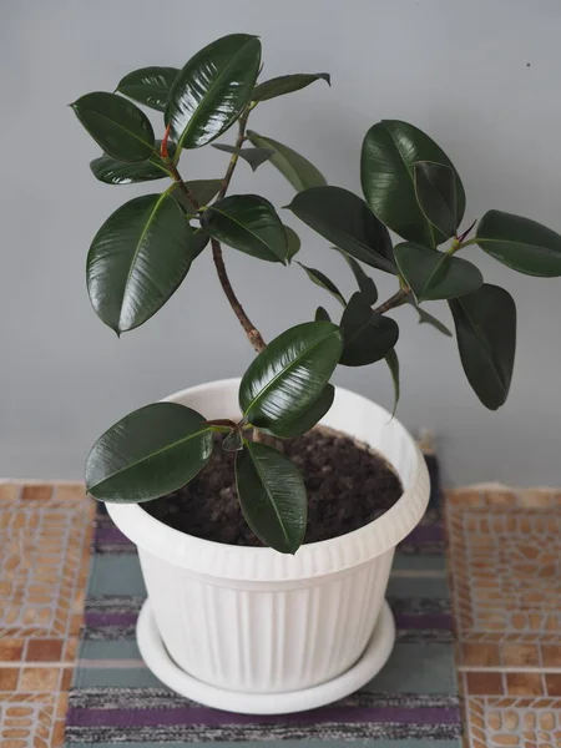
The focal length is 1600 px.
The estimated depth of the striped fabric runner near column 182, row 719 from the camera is 151.2 cm.
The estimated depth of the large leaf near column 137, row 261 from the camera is 121.2 cm.
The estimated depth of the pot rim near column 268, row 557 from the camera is 136.4 cm.
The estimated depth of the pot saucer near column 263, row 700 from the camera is 149.3 cm.
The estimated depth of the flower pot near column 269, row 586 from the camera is 138.7 cm.
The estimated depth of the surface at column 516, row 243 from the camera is 128.4 cm.
